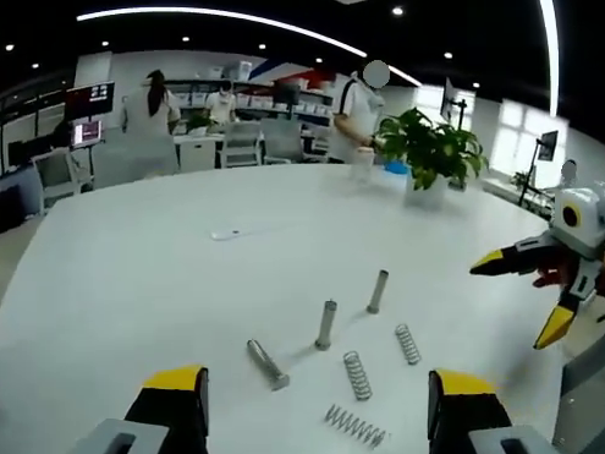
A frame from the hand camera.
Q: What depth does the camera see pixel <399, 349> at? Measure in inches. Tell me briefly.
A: The camera sees pixel <399, 349> at a depth of 9.7 in.
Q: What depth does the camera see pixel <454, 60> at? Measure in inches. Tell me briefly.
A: The camera sees pixel <454, 60> at a depth of 133.6 in.
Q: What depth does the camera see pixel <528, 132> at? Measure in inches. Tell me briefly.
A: The camera sees pixel <528, 132> at a depth of 123.5 in.
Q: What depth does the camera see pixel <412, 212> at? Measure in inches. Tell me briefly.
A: The camera sees pixel <412, 212> at a depth of 29.0 in.
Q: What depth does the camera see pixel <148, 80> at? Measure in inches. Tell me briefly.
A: The camera sees pixel <148, 80> at a depth of 62.6 in.
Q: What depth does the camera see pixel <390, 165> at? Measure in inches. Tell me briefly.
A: The camera sees pixel <390, 165> at a depth of 57.1 in.
